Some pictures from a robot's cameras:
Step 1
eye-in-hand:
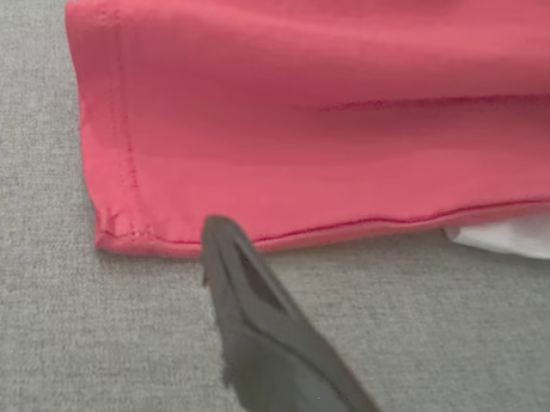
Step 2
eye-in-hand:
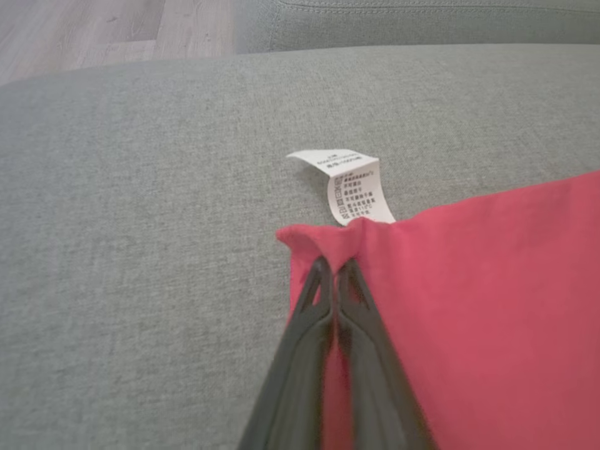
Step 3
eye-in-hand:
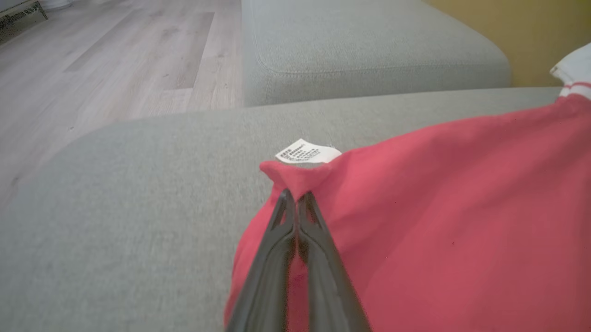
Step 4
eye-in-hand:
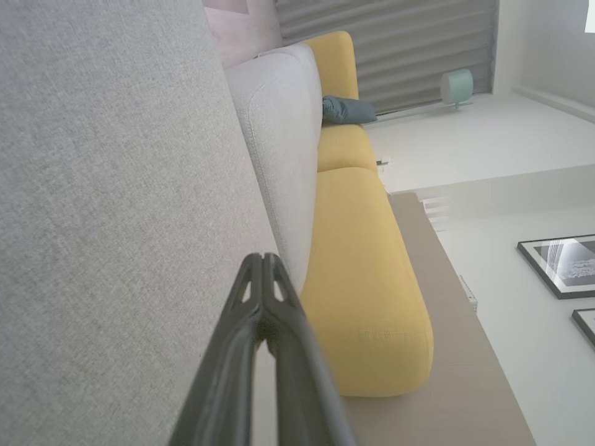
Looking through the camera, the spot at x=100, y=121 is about 15.2 centimetres away.
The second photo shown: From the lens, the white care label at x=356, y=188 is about 13.5 centimetres away.
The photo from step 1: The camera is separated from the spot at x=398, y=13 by 23.5 centimetres.
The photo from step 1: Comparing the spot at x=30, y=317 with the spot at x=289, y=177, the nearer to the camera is the spot at x=30, y=317.
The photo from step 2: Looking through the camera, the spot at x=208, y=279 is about 11.9 centimetres away.
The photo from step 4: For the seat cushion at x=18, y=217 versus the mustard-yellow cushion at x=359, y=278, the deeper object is the mustard-yellow cushion.
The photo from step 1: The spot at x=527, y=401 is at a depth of 18.3 centimetres.
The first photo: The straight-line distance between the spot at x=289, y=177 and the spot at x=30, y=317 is 9.7 centimetres.
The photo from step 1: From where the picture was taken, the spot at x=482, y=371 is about 18.4 centimetres away.
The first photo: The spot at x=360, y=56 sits 20.8 centimetres from the camera.
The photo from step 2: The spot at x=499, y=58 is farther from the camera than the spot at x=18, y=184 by 4.9 centimetres.
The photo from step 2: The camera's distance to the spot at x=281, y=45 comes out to 36.0 centimetres.
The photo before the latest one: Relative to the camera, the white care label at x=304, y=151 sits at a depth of 19.4 centimetres.
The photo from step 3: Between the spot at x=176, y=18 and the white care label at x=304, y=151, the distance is 212.3 centimetres.
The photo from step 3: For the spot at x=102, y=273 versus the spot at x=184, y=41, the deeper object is the spot at x=184, y=41.
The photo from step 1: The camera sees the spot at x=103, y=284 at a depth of 16.4 centimetres.
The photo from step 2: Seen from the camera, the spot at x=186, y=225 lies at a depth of 13.4 centimetres.
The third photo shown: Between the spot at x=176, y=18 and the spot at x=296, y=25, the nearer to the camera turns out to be the spot at x=296, y=25.
